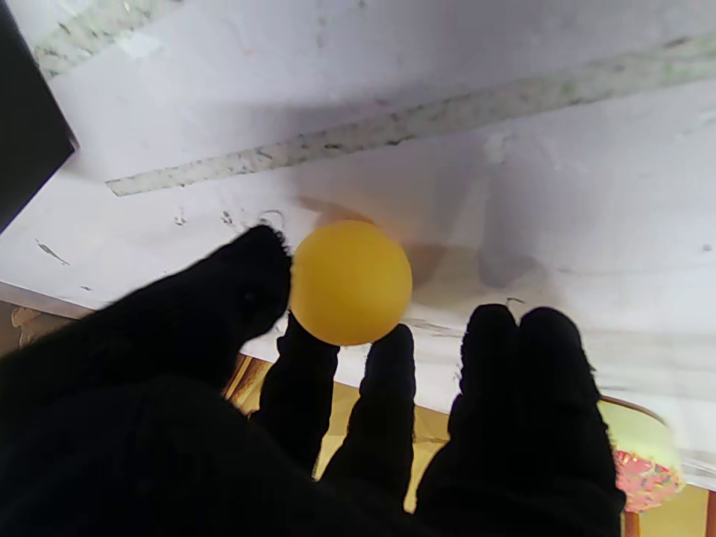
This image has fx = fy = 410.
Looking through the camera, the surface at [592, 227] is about 114 mm away.
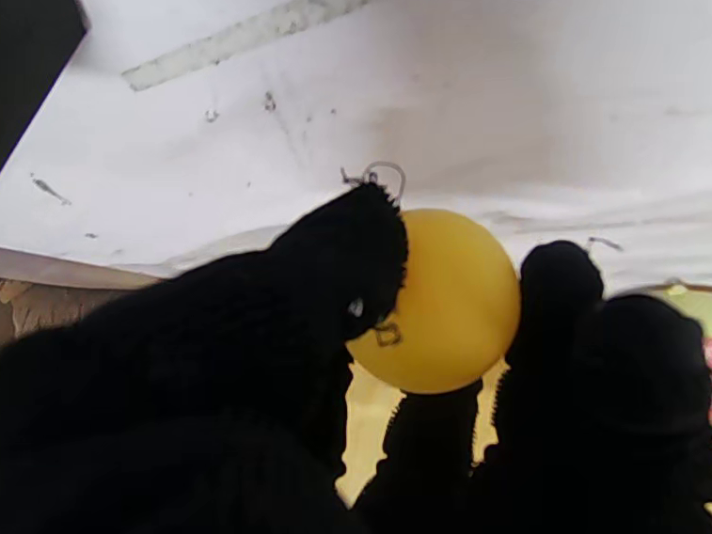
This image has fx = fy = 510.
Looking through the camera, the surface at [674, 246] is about 198 mm away.
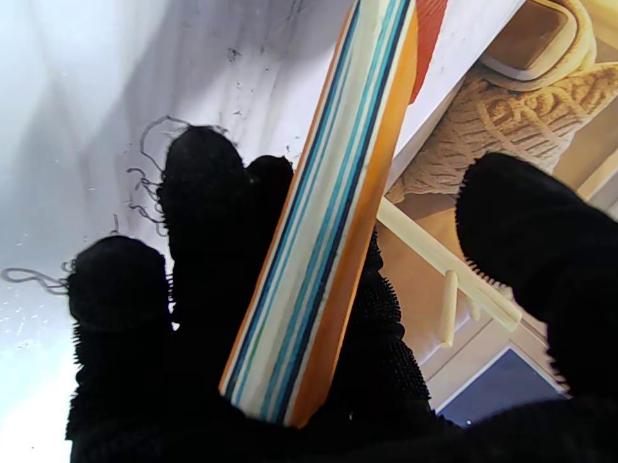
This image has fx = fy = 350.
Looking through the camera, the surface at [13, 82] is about 100 mm away.
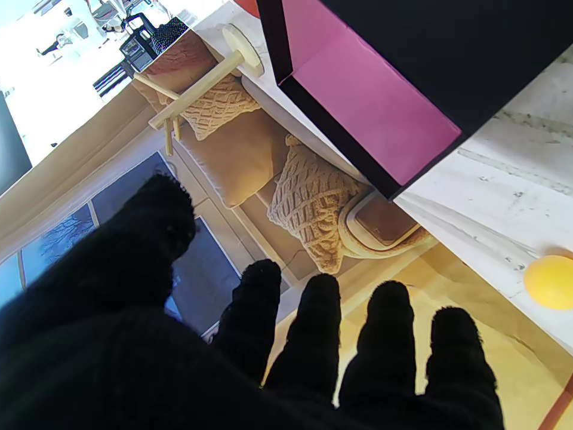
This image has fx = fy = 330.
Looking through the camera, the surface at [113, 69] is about 2991 mm away.
